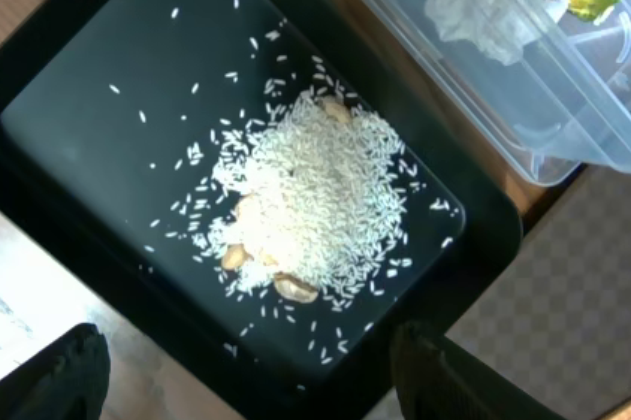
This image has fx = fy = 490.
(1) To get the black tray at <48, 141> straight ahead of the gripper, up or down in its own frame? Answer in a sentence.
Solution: You'd move down.
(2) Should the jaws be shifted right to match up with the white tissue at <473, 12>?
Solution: Yes
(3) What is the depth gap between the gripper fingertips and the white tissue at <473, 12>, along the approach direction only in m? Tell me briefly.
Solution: The white tissue at <473, 12>: 0.182 metres.
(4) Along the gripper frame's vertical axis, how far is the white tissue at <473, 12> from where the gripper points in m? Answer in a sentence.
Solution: It's 0.040 metres up.
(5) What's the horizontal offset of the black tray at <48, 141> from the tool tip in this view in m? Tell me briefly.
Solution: About 0.110 metres left.
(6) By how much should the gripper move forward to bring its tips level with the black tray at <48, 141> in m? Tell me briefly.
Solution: Approximately 0.181 metres.
